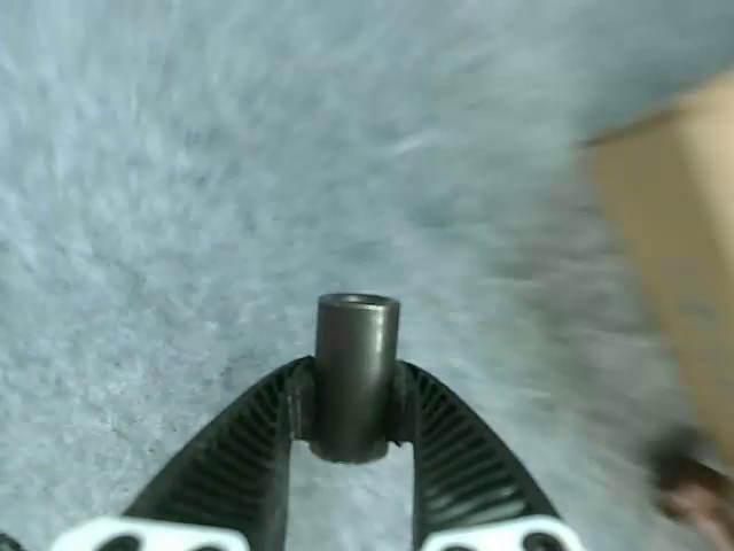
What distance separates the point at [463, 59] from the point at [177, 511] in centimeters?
Best guess: 12.5 cm.

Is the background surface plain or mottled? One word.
Mottled

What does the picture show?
A gripper with two black ribbed fingers holds a short, dark metal cylinder above a blurry, mottled grey-blue surface, with a tan, box-like object at the right.

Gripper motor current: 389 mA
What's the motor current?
The gripper motor current is 389 mA.

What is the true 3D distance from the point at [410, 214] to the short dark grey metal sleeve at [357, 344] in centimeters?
Looks like 5.0 cm.

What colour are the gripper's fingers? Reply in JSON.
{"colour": "black"}

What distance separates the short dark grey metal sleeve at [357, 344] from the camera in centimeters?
The short dark grey metal sleeve at [357, 344] sits about 11.1 cm away.

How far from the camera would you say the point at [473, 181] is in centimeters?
The camera is 14.5 cm from the point at [473, 181].

